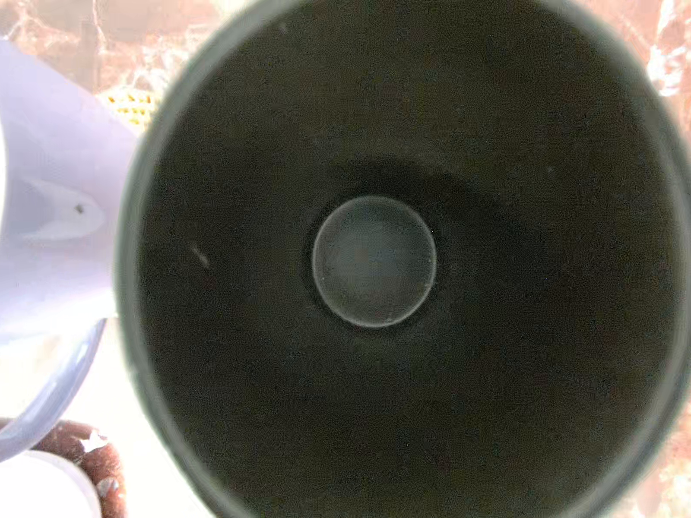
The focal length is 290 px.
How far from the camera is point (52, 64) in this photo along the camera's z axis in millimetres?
155

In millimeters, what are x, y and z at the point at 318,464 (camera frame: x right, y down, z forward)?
(-6, 42, 64)

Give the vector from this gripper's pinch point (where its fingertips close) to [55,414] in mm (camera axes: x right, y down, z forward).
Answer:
(-110, 3, 19)

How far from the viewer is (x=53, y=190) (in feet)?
0.230

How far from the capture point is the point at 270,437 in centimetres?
6.2

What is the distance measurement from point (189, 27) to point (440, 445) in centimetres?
20.2

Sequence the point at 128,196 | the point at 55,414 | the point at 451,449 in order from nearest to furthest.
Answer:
the point at 128,196 → the point at 451,449 → the point at 55,414

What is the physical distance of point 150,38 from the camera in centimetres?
15.4

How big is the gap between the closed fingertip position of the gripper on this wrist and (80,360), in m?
0.115

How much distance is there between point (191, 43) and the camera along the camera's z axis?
0.501ft

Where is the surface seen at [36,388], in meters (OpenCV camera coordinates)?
(-0.162, 0.063, 0.159)

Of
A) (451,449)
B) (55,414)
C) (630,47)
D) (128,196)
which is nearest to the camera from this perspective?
(128,196)

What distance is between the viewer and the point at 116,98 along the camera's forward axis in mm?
155

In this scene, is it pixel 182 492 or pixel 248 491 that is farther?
pixel 182 492

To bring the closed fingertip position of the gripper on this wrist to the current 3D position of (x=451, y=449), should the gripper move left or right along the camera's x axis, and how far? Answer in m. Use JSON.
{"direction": "right", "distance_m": 0.023}

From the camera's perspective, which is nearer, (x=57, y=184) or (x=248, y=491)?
(x=248, y=491)

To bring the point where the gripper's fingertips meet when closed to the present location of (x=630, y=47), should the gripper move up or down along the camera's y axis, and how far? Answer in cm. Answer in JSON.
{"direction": "up", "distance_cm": 15.3}

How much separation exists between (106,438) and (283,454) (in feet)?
0.518

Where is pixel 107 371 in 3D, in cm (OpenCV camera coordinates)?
(-12.4, 5.5, 15.8)

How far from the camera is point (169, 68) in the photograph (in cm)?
15.3

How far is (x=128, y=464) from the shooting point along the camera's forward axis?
15.9 cm

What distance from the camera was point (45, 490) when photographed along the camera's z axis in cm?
15.6

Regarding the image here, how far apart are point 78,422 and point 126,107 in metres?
0.156

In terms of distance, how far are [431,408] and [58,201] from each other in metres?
0.108

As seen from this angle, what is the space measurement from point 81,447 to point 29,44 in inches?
7.73

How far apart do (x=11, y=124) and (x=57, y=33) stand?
0.144 meters

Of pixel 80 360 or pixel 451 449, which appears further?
pixel 80 360
